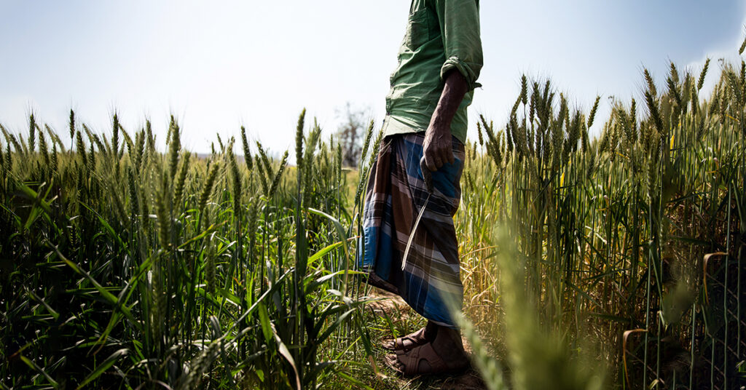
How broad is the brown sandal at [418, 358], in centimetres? 11 centimetres
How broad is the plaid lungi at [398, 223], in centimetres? 30 centimetres
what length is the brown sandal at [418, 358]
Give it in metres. 0.28 metres
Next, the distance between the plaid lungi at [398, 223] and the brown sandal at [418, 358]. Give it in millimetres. 463 millimetres
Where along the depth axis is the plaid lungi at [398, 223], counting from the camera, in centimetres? 166 centimetres
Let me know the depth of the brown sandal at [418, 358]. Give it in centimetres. 159 centimetres
